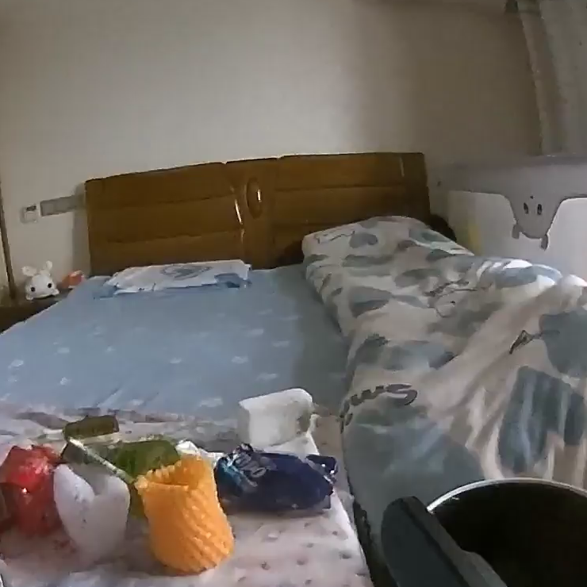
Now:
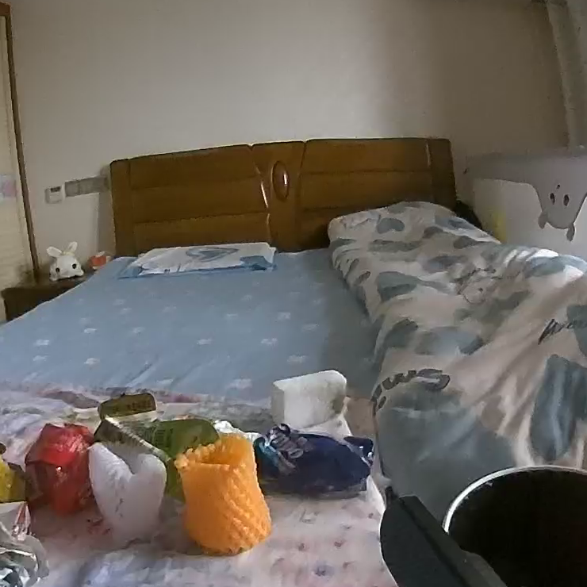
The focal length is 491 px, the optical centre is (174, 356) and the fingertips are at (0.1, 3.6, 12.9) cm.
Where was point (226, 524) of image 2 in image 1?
[187, 544]
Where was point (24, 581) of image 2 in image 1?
out of view
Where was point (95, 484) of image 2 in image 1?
[60, 505]
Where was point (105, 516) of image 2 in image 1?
[70, 536]
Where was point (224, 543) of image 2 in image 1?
[186, 563]
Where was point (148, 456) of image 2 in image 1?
[112, 477]
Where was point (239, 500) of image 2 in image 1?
[199, 520]
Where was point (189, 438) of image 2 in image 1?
[151, 459]
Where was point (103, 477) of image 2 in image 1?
[67, 499]
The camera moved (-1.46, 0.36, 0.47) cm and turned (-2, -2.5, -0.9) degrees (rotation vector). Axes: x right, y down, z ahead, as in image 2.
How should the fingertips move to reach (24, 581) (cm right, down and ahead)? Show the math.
Match in image 1: out of view, so can't triangulate
Estimated depth: about 31.5 cm
Right of the camera: about -10.8 cm
Down from the camera: about 16.1 cm
Offset = (right, down, depth) - fingertips = (-10.8, 16.1, 31.5) - (0.1, 3.6, 12.9) = (-10.9, 12.5, 18.6) cm
Would the fingertips close on that exact spot? no
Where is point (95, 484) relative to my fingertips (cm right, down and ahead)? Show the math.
Match in image 1: (60, 505)
Lens distortion: too large to triangulate
Estimated depth: about 37.1 cm
Right of the camera: about -6.2 cm
Down from the camera: about 10.0 cm
Offset = (right, down, depth) - fingertips = (-6.2, 10.0, 37.1) - (0.1, 3.6, 12.9) = (-6.3, 6.4, 24.2) cm
Would the fingertips close on that exact spot? no
